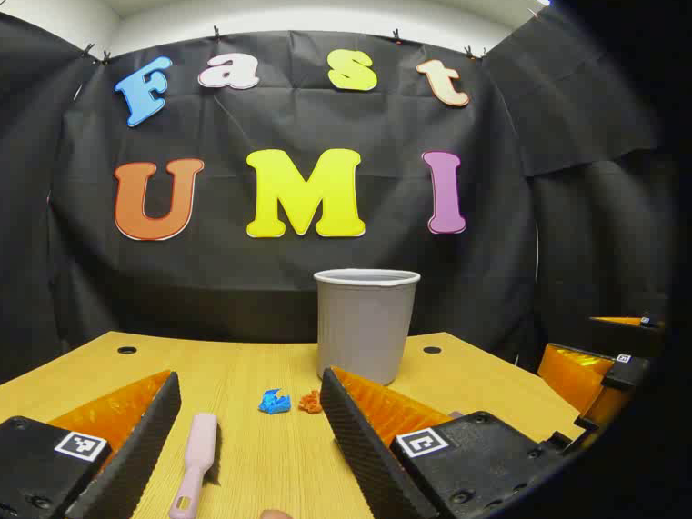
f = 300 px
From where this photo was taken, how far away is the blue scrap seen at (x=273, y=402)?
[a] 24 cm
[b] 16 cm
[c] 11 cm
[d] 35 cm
[d] 35 cm
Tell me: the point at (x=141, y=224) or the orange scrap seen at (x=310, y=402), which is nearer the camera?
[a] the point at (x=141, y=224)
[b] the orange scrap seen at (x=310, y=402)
[b] the orange scrap seen at (x=310, y=402)
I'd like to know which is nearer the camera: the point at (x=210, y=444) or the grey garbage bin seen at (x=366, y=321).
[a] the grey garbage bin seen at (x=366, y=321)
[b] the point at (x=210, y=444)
[b] the point at (x=210, y=444)
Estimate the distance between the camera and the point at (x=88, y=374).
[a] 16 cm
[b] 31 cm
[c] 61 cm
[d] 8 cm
[b] 31 cm
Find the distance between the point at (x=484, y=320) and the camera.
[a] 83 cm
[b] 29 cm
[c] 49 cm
[a] 83 cm
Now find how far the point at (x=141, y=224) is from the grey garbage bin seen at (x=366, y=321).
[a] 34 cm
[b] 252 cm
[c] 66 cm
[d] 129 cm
[c] 66 cm
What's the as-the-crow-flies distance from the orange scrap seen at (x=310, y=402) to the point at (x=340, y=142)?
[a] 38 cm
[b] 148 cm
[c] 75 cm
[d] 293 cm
[c] 75 cm
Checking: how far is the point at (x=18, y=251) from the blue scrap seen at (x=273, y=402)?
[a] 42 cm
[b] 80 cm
[b] 80 cm
